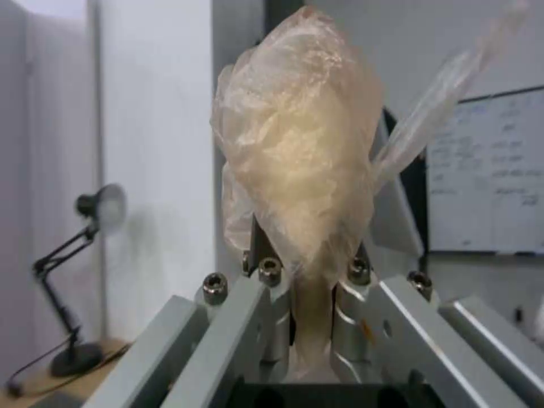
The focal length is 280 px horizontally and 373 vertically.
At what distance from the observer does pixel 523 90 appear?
6.922 feet

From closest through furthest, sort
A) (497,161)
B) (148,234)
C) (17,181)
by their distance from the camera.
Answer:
(148,234) → (17,181) → (497,161)

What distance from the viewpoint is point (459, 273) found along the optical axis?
2.496 meters

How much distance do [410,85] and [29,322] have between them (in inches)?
115.54

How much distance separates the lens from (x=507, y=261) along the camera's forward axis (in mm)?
2349

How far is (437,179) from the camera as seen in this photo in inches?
93.69

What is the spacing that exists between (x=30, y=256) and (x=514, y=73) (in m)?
3.236

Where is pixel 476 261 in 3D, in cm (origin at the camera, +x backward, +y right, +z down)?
(-243.9, 181.9, 37.7)

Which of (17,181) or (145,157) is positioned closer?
(145,157)

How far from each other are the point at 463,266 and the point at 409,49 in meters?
1.538

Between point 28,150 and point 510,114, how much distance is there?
10.109ft

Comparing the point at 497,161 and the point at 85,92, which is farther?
the point at 497,161

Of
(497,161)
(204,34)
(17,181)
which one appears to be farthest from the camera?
(497,161)

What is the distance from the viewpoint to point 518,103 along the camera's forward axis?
2119 mm

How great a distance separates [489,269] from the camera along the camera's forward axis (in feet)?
7.880

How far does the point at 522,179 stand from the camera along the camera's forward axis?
214.3cm

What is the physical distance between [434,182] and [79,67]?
2.535 m

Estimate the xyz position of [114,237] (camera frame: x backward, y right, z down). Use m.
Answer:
(-1.070, -0.605, 0.094)

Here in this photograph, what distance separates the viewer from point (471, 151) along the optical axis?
2265 mm

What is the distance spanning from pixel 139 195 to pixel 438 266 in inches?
102.26

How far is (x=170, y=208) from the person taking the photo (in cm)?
94.4

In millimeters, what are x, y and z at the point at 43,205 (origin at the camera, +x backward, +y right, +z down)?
(-1186, -978, 2)

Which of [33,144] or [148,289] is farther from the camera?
[33,144]
